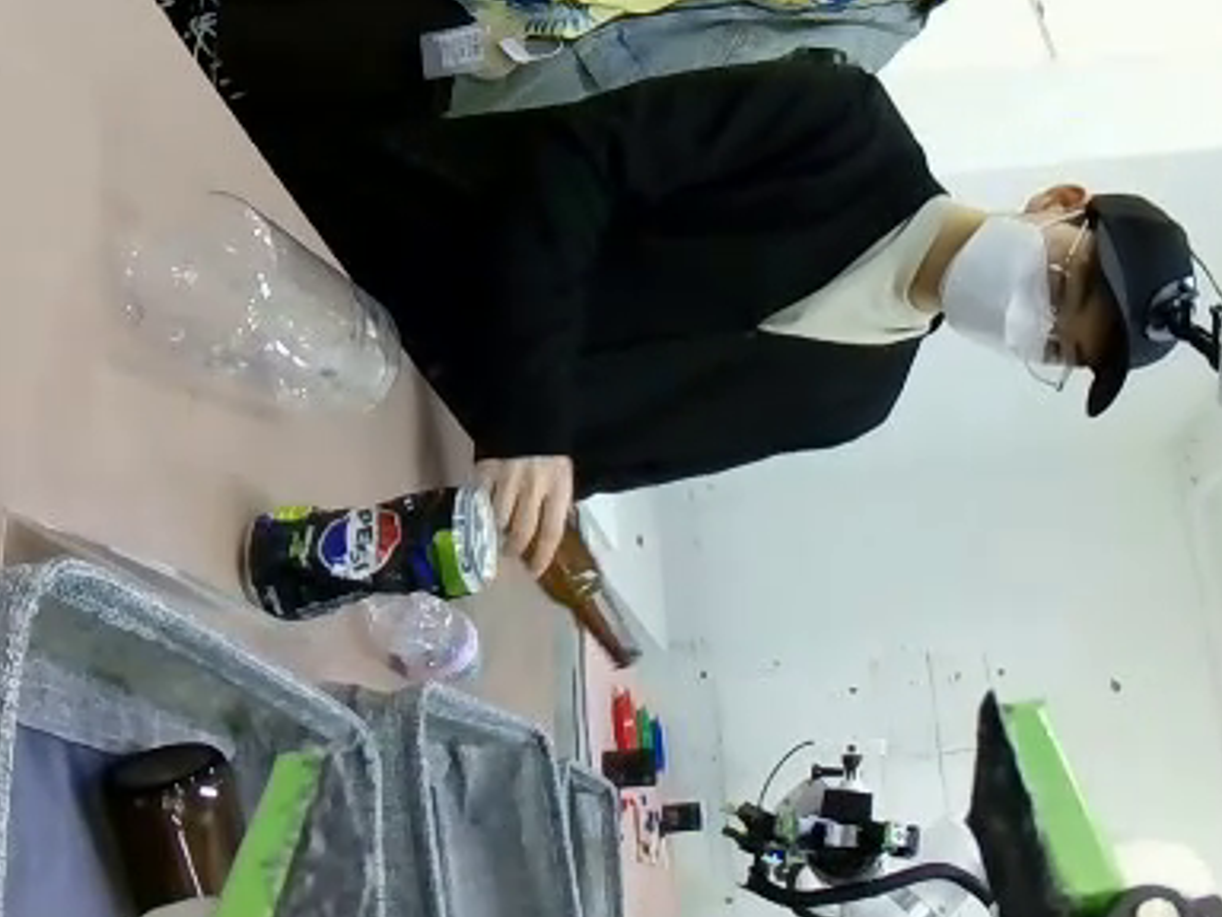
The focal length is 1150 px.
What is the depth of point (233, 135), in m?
0.629
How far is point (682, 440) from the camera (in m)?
1.093
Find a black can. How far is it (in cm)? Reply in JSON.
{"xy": [373, 549], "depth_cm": 58.7}
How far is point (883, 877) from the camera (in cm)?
109.2
